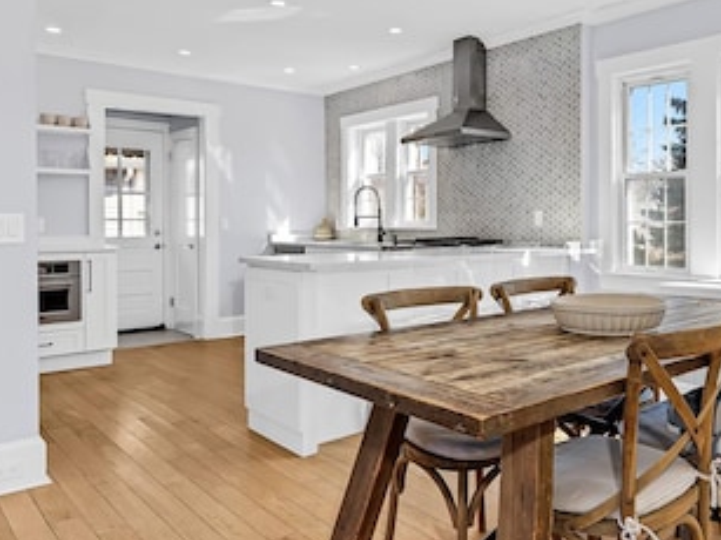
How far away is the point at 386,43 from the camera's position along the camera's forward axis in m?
5.63

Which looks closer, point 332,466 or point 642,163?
point 332,466

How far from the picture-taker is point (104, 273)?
19.5 ft

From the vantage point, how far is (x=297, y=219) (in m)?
7.59

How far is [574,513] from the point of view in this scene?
1.55 metres

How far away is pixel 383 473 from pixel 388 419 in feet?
0.51

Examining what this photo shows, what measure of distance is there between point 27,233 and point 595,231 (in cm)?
325

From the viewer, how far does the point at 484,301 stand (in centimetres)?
408

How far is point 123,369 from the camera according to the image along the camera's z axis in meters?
5.81

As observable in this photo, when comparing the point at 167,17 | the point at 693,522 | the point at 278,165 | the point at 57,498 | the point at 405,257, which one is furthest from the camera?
the point at 278,165

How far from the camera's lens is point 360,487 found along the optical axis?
1.98 meters

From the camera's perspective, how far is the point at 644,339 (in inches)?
53.4

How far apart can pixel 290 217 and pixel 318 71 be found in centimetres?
161

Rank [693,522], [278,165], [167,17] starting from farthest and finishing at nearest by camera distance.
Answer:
1. [278,165]
2. [167,17]
3. [693,522]

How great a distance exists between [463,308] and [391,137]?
4429 millimetres

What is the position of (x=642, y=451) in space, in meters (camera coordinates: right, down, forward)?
(0.76, 0.49, 1.76)

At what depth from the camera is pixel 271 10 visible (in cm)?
493

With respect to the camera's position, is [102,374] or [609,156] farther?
[102,374]

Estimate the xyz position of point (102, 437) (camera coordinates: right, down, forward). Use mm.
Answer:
(-1281, 859, 4020)

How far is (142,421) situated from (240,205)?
10.9 feet

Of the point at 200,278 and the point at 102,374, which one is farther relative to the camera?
the point at 200,278

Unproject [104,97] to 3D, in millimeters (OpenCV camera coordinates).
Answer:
(-2133, -1519, 6514)

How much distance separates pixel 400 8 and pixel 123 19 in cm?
202
